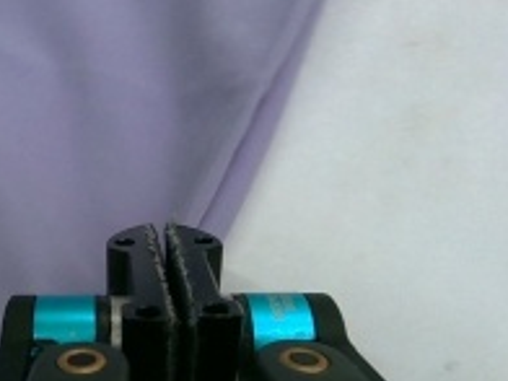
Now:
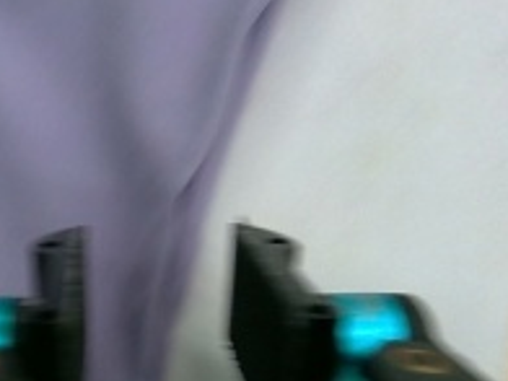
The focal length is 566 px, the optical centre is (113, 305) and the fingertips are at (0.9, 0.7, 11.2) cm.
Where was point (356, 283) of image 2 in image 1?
[386, 258]
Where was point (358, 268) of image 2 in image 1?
[396, 239]
